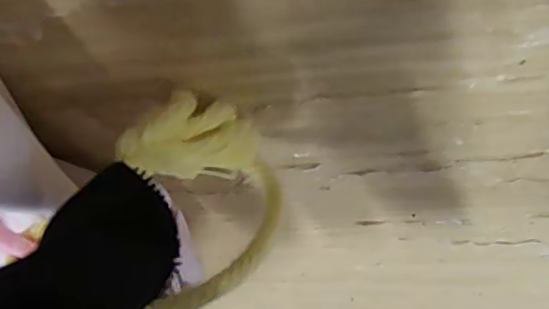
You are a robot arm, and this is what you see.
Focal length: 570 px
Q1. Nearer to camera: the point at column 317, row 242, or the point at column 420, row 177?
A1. the point at column 420, row 177

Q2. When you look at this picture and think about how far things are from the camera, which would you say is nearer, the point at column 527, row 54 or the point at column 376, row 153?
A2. the point at column 527, row 54

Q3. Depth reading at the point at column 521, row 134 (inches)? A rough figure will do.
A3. 6 inches

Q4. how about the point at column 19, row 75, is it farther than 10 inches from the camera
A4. no

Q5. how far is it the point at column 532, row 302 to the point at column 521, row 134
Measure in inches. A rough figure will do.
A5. 6 inches

